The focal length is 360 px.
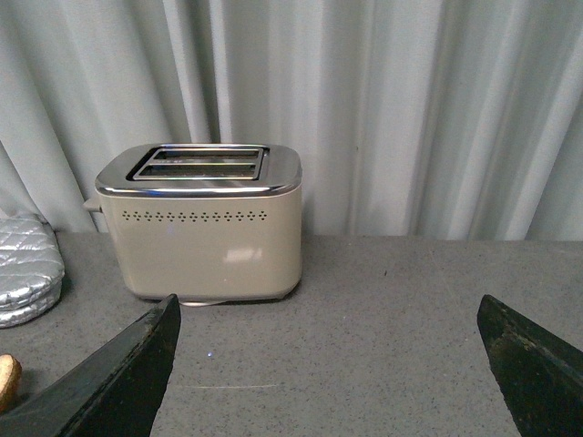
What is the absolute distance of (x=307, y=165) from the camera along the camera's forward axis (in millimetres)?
623

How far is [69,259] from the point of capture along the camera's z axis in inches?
23.81

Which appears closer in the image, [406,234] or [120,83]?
[120,83]

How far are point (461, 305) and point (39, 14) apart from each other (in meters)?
0.730

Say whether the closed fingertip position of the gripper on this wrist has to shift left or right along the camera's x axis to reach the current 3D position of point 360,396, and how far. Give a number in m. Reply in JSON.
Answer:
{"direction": "right", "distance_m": 0.065}

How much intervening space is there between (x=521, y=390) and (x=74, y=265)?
2.150 feet

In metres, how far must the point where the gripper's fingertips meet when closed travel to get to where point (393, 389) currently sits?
0.348

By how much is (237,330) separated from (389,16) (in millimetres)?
483

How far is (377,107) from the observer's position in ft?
1.920

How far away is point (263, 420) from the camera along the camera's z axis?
14.31 inches

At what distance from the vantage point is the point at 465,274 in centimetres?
56.6

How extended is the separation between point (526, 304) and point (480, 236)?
203 mm

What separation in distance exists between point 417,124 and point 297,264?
0.287 metres

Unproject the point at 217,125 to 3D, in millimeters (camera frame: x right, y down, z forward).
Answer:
(-126, -165, 611)

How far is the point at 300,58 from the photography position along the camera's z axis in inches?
21.42

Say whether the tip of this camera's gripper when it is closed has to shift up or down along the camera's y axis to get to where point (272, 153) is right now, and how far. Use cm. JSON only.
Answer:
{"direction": "up", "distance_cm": 11.9}

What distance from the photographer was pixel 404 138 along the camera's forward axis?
57.8cm

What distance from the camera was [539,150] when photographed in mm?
566

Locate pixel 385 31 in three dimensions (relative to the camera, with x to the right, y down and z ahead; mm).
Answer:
(137, -280, 526)

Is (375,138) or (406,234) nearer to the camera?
(375,138)

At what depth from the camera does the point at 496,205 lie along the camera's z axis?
0.651 meters

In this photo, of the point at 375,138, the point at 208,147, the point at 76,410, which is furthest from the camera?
the point at 375,138

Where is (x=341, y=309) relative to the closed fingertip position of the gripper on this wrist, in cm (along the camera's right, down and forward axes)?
(6.0, 9.7, 39.9)

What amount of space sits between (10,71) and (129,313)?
395 mm

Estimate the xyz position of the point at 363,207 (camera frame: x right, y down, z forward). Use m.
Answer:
(0.135, -0.030, 0.685)

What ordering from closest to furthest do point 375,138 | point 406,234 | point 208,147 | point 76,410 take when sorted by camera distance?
1. point 76,410
2. point 208,147
3. point 375,138
4. point 406,234

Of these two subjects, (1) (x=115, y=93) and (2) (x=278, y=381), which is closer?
(2) (x=278, y=381)
